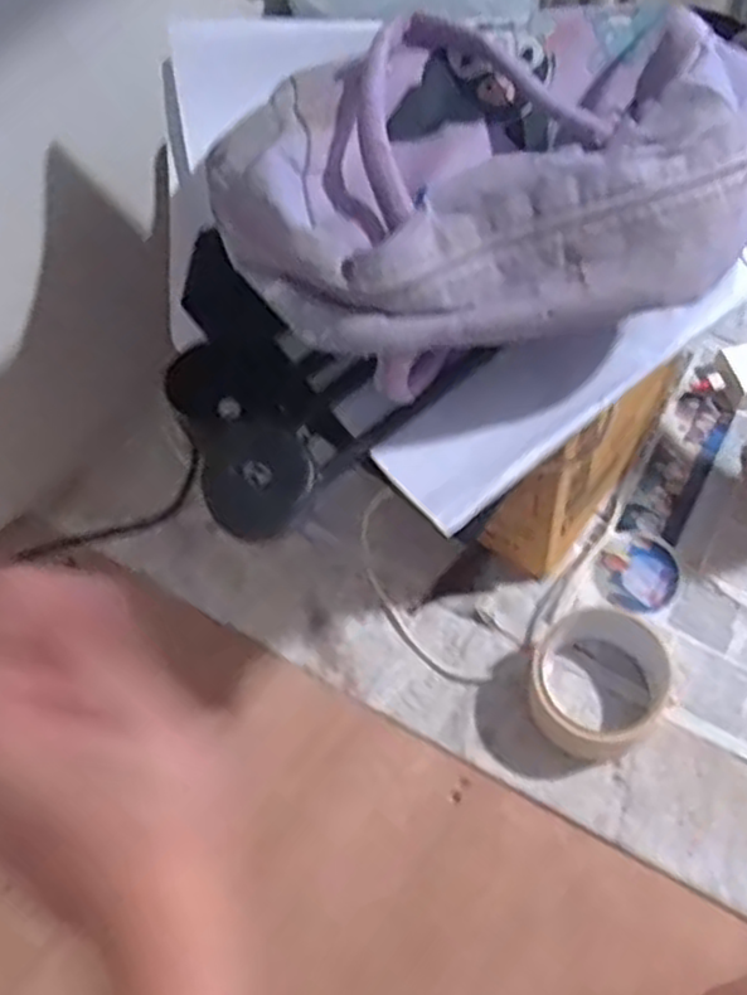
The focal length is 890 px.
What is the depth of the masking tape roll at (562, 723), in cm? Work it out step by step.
Edge pixels: (601, 605), (601, 762)
True span: about 10.2 cm
Span in pixels = 762 - 605 = 157 px
Distance from the camera = focal length * true span / span in pixels = 890 * 10.2 / 157 = 57.8 cm
